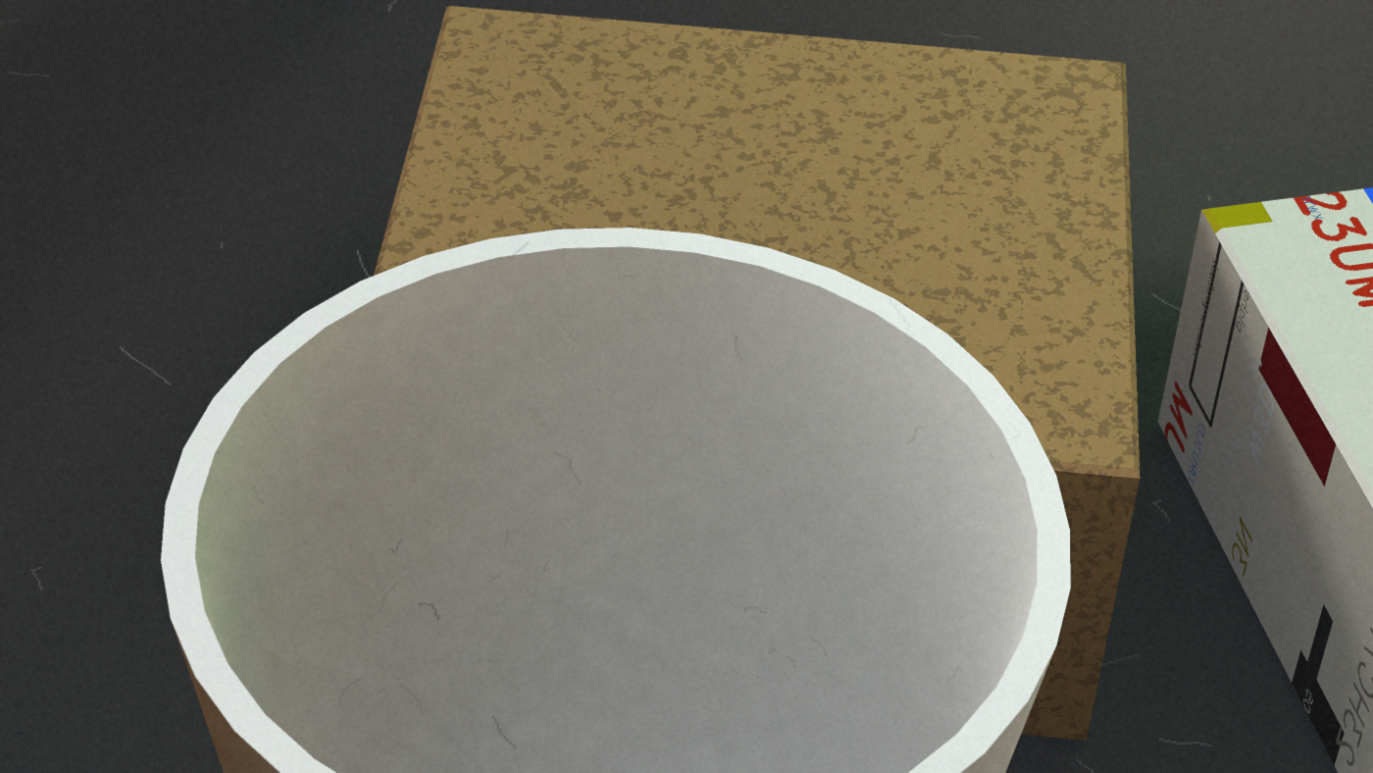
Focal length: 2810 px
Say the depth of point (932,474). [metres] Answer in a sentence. It's about 0.280 metres away.
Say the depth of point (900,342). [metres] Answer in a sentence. It's about 0.277 metres away.
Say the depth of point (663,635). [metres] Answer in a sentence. It's about 0.313 metres away.
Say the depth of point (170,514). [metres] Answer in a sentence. It's about 0.255 metres away.
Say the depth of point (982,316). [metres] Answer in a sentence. It's about 0.346 metres away.
